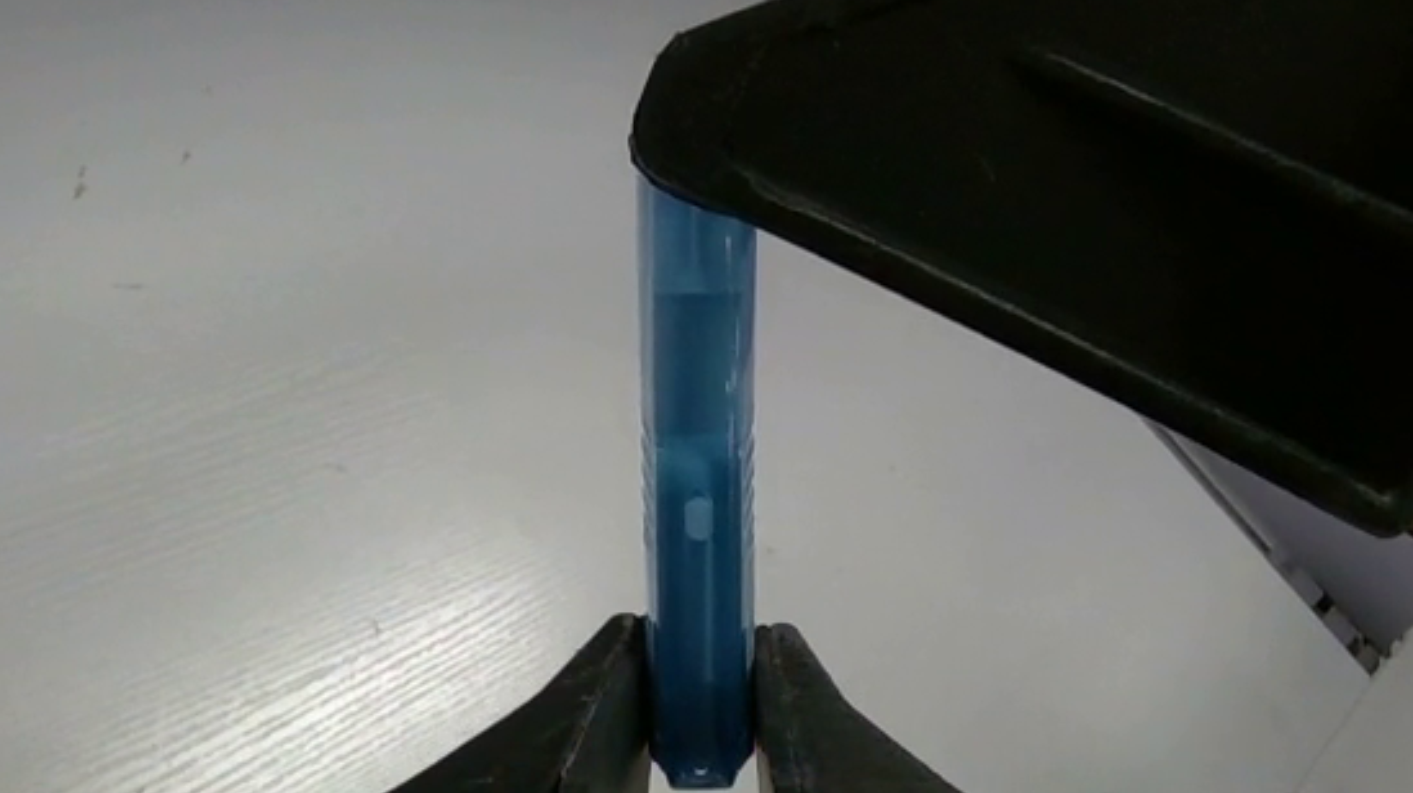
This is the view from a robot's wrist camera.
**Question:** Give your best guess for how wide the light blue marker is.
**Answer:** 12 mm

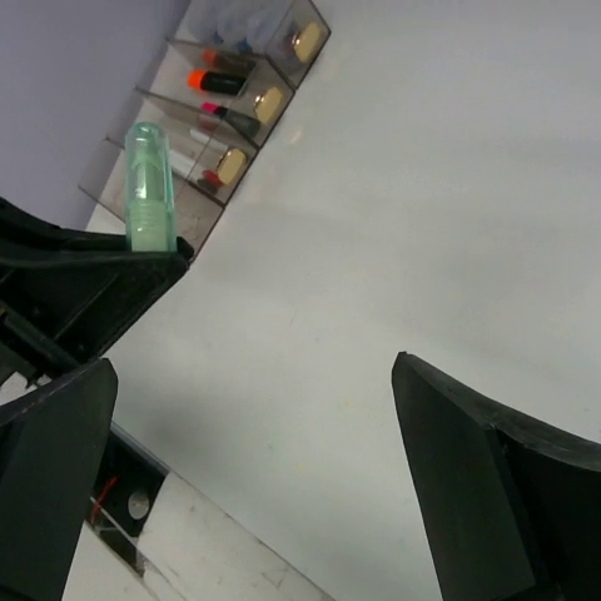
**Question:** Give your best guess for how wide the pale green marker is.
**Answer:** 24 mm

